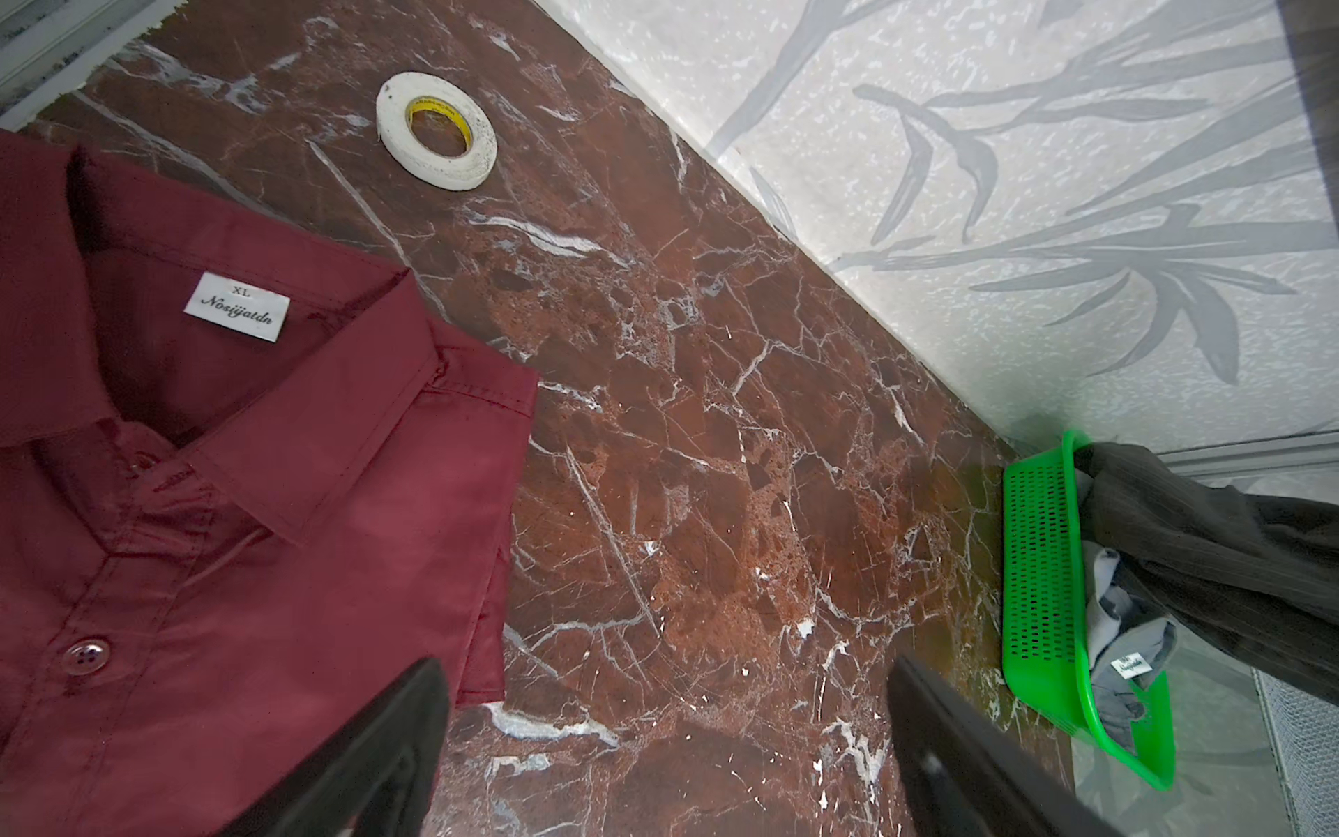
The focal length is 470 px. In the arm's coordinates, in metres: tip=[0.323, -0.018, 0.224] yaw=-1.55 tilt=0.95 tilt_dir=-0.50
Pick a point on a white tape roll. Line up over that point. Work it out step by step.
White tape roll: at (415, 91)
Where the gripper would land: (454, 627)
Offset right in the picture ≈ -0.061 m
Offset up in the picture ≈ 0.308 m
Picture right, in the arm's axes = (cos(yaw), sin(yaw)) = (cos(-1.55), sin(-1.55)) = (0.021, -1.000)
Picture up, in the arm's axes = (-sin(yaw), cos(yaw)) = (1.000, 0.021)
Move = offset right × picture right + offset up × picture up = -0.061 × (0.021, -1.000) + 0.308 × (1.000, 0.021) = (0.307, 0.067) m
Goal = tip + move = (0.323, -0.018) + (0.307, 0.067) = (0.630, 0.049) m
Distance to move = √(0.307² + 0.067²) = 0.314 m
Lined up before the move (within 0.02 m)? 0.314 ≥ 0.02, so no
